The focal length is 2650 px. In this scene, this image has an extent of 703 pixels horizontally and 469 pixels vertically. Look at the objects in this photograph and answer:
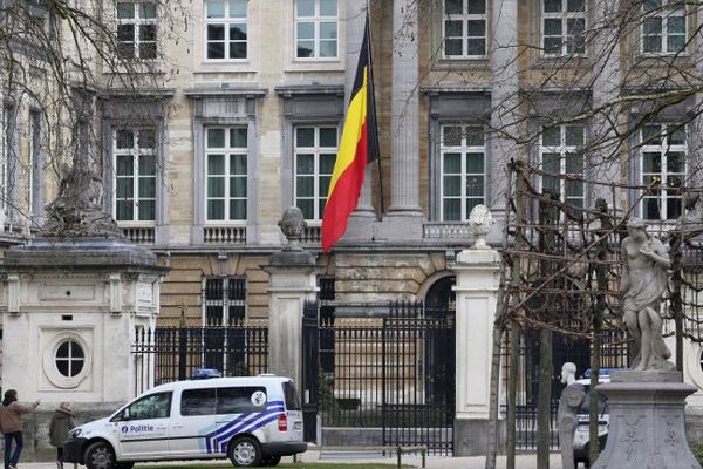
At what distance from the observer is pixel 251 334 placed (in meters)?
43.1

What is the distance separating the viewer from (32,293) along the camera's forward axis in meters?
39.3

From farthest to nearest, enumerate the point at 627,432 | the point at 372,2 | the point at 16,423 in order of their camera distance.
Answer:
1. the point at 372,2
2. the point at 16,423
3. the point at 627,432

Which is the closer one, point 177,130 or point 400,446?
point 400,446

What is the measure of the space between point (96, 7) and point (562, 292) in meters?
6.58

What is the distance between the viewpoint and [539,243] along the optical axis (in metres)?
34.3

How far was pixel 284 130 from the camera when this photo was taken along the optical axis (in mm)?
69938

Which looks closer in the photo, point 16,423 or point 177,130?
point 16,423

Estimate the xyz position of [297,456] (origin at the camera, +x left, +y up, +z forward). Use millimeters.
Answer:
(849, -3462, 41344)

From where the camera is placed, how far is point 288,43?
70188mm

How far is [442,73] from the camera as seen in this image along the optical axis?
67.8 metres

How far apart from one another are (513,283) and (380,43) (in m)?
37.3

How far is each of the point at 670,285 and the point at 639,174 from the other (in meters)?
28.2

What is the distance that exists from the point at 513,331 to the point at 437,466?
718 centimetres

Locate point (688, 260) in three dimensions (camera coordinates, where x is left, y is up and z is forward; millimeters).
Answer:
(-4962, -388, 39062)

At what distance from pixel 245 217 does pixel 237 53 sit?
4.39m

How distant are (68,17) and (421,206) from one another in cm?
3818

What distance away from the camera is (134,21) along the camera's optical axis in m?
34.7

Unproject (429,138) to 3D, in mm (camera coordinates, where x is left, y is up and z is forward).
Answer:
(-1994, 2444, 67875)

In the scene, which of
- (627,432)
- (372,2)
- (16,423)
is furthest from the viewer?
(372,2)

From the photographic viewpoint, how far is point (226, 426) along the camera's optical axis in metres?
38.6

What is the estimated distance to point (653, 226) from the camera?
59.8m

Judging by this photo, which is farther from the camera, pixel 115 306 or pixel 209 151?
pixel 209 151
